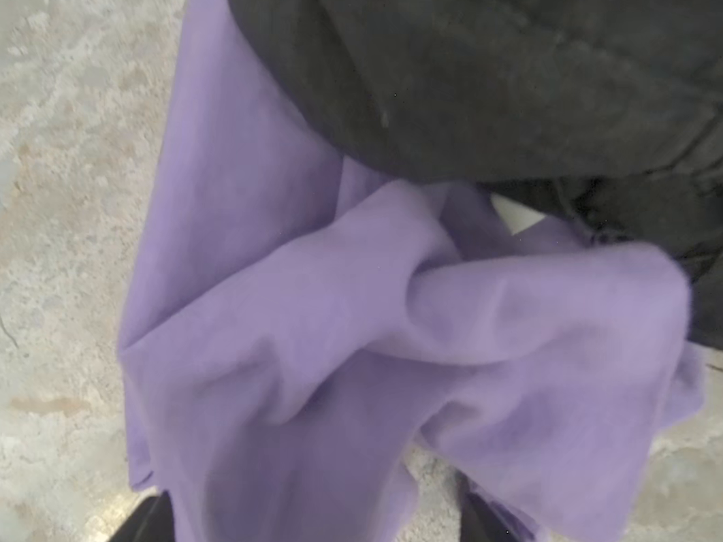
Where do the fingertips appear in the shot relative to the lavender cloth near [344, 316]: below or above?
below
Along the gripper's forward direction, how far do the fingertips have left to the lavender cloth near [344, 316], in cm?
1.4 centimetres
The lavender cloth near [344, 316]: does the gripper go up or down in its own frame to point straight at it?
up
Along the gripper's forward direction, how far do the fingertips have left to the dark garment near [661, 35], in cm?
3.2 centimetres
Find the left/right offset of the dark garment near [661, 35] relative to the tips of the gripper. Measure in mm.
right: 67 millimetres
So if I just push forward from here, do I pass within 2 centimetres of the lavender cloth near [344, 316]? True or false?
false
